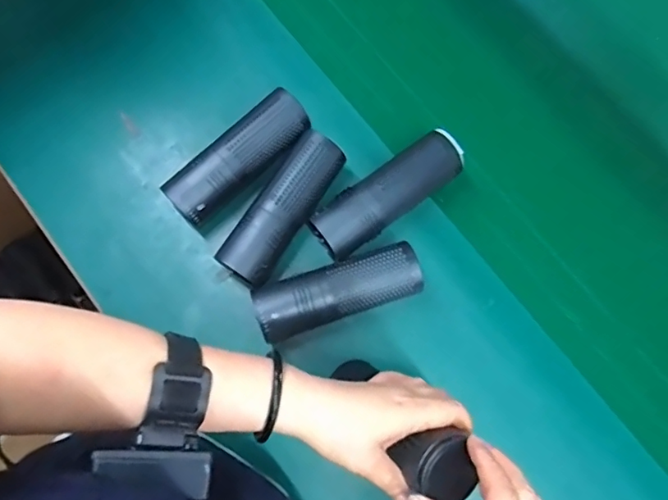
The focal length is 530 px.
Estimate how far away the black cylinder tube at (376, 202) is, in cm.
54.5
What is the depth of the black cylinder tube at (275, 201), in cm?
54.2
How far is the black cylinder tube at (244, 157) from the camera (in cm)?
55.3
